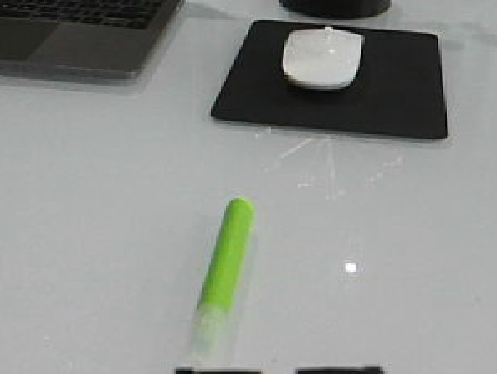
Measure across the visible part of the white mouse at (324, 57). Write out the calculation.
Actual span ≈ 5.6 cm
Edge pixels: (283, 52), (358, 62)
Apparent span = √((358 − 283)² + (62 − 52)²) = 76 px
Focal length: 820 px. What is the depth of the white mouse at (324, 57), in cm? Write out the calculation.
Depth = focal length × actual span / apparent span = 820 × 5.6 / 76 = 60.4 cm
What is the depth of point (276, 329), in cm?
38.4
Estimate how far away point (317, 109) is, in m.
0.584
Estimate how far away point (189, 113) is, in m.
0.578
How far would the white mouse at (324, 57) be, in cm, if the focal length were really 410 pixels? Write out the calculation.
Depth = focal length × actual span / apparent span = 410 × 5.6 / 76 = 30.2 cm
